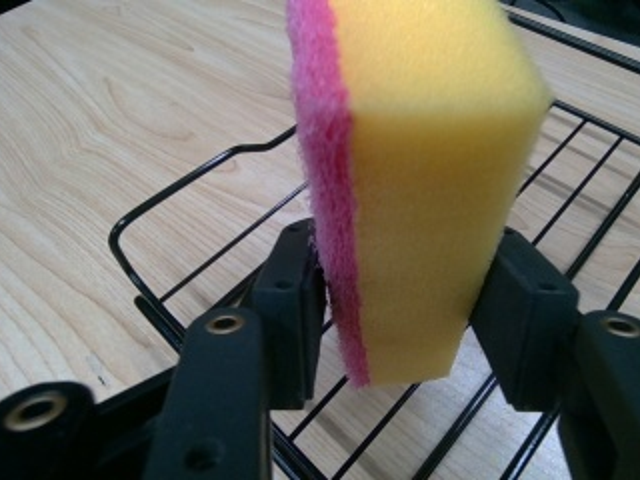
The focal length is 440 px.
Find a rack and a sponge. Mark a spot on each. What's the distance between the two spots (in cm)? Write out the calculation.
Rack: at (593, 219), depth ≈ 21.2 cm
Sponge: at (423, 95), depth ≈ 4.1 cm
Offset in the image plane ≈ 10.8 cm
Depth offset = 21.2 - 4.1 = 17.1 cm
Straight-line distance = sqrt(offset in the image plane^2 + depth offset^2) = sqrt(10.8^2 + 17.1^2) = 20.2 cm
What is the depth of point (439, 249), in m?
0.062
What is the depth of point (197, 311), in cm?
19.4
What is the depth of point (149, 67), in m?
0.305
